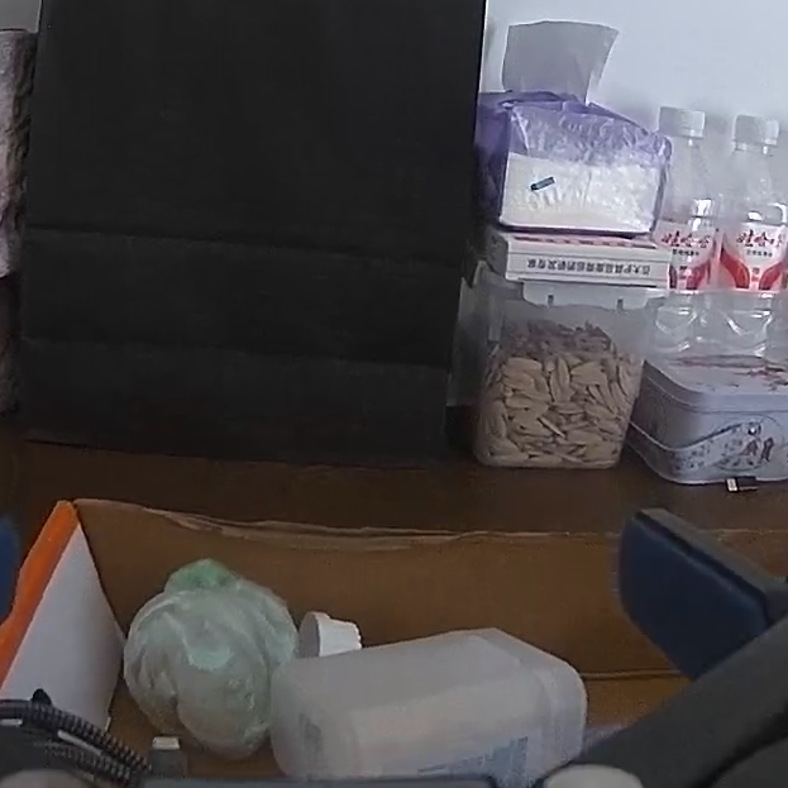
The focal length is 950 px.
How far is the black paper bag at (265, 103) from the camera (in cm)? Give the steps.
Physical span ≈ 24.8 cm
Edges: (34, 89), (474, 117)
Apparent span = √((474 - 34)² + (117 - 89)²) = 441 px
Depth = focal length × physical span / apparent span = 950 × 24.8 / 441 = 53.4 cm
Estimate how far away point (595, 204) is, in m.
0.514
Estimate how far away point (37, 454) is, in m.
0.534
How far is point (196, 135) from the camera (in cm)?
52.3
